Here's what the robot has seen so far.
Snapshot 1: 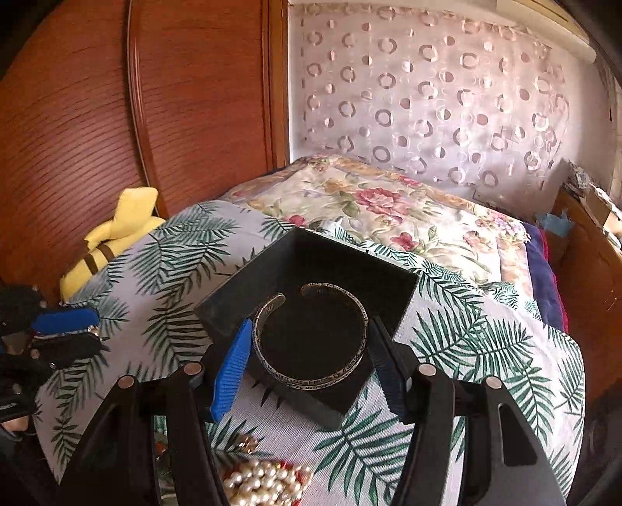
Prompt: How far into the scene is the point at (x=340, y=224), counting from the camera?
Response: 0.810 metres

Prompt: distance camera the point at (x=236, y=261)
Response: 0.284 metres

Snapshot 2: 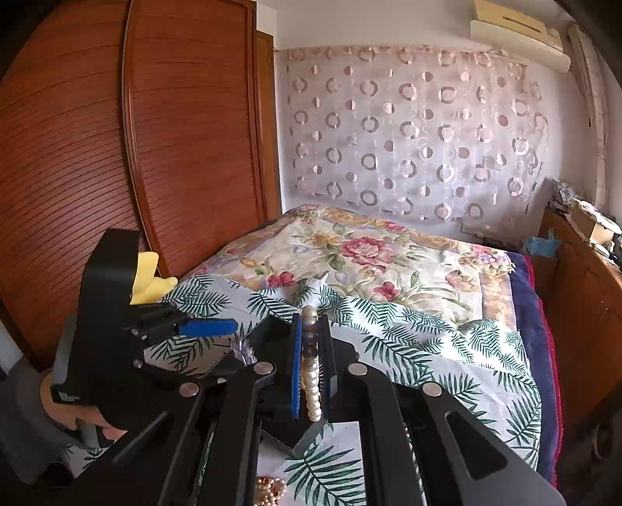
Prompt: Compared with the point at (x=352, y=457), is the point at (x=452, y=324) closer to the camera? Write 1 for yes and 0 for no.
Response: 0

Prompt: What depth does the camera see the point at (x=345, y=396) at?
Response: 0.071 metres

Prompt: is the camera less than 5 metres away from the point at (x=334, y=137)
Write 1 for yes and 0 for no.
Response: 1

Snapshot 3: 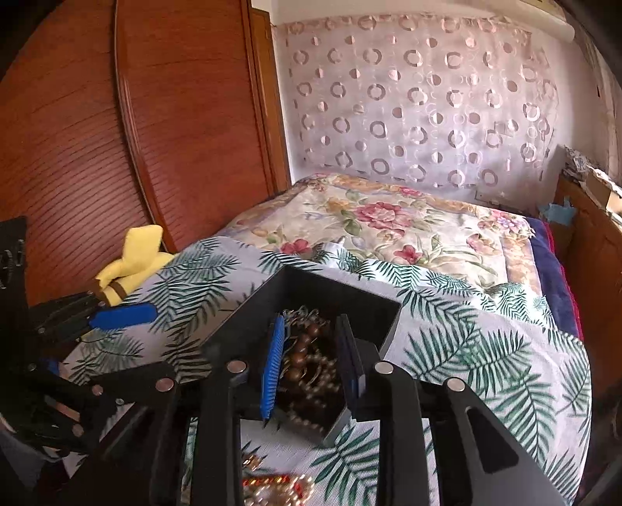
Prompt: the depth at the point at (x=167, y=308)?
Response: 0.298 metres

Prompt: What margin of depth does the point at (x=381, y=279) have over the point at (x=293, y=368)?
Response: 0.426 metres

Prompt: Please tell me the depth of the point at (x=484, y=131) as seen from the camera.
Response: 1.215 metres

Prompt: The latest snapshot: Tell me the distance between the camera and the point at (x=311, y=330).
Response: 0.220 metres

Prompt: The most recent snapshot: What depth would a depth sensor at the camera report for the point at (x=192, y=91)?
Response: 0.711 metres

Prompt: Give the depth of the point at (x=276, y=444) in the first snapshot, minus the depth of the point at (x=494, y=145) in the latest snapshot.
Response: -1.097 metres

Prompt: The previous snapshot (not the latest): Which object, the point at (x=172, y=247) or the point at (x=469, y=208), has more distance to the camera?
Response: The point at (x=469, y=208)

